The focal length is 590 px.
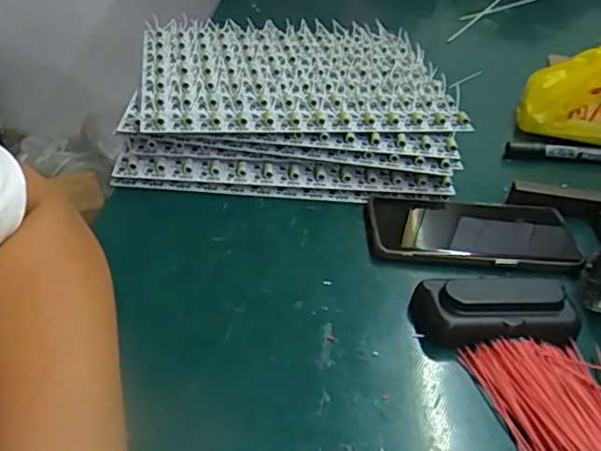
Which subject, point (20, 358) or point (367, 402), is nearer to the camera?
point (20, 358)

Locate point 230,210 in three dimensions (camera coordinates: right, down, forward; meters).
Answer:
(-0.057, -0.013, 0.482)

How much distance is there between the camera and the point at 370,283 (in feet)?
1.39

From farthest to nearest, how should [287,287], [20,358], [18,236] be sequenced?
1. [287,287]
2. [18,236]
3. [20,358]

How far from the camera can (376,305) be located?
40.6 centimetres

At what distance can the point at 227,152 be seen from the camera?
1.662 feet

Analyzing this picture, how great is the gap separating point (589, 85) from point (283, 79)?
302 millimetres

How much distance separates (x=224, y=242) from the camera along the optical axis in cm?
44.5

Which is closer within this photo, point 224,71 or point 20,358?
point 20,358

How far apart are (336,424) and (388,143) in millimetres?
264

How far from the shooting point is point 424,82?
0.59 m

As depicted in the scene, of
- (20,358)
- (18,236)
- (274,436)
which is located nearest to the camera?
(20,358)

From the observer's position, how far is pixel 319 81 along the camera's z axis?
0.57 meters

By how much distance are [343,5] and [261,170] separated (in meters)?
0.65

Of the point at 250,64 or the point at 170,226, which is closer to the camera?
the point at 170,226

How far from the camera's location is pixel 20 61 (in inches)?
60.87

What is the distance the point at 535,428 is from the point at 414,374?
0.239 ft

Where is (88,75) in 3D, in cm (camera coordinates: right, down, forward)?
(-56.1, -39.8, 155.1)

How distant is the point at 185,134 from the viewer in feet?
1.61

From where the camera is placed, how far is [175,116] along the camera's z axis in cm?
49.6

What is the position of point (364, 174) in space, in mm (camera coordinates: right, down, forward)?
(56, -44, 510)

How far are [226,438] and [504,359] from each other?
180mm

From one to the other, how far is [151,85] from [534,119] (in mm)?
386
